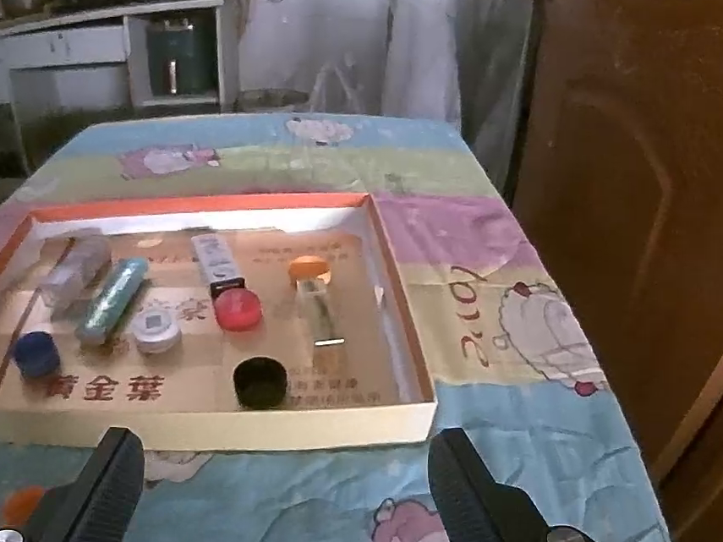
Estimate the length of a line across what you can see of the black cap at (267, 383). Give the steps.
Real size ≈ 3.0 cm
Endpoints: (233, 383), (287, 383)
Size in pixels = 287 - 233 = 54 px
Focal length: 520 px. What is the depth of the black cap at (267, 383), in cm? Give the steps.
Depth = focal length × real size / size in pixels = 520 × 3.0 / 54 = 28.9 cm
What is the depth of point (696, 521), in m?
0.46
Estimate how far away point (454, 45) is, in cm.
135.8
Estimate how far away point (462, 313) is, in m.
0.35
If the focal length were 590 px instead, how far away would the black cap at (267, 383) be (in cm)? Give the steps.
Depth = focal length × real size / size in pixels = 590 × 3.0 / 54 = 32.8 cm
